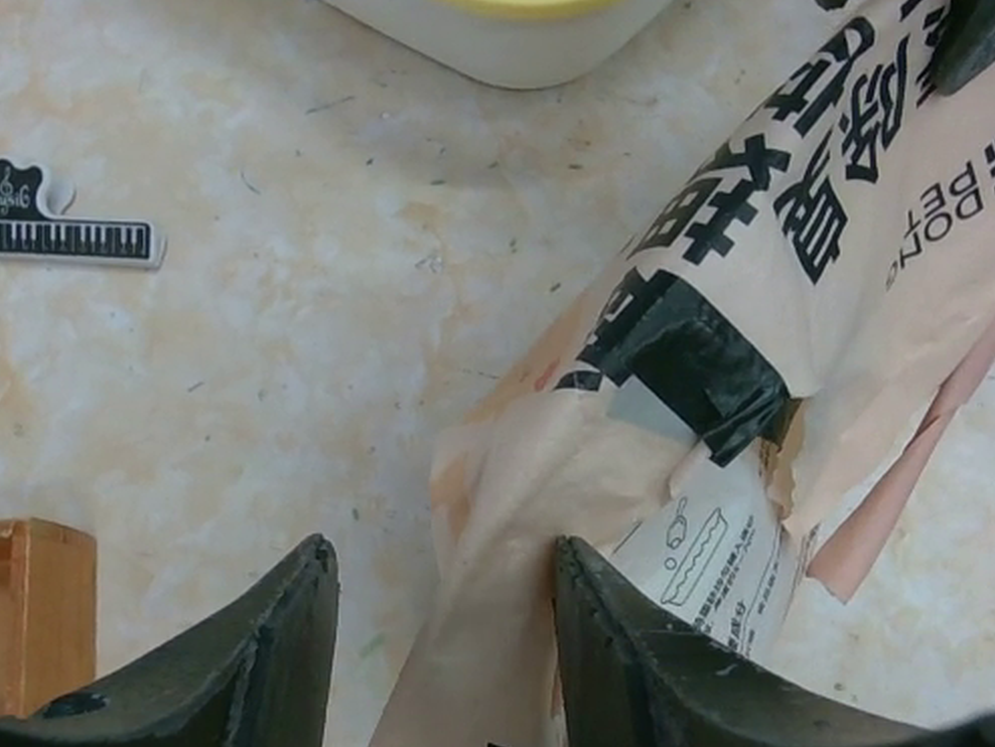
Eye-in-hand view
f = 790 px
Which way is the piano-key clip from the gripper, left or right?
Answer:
Left.
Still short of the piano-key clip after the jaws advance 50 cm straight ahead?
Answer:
No.
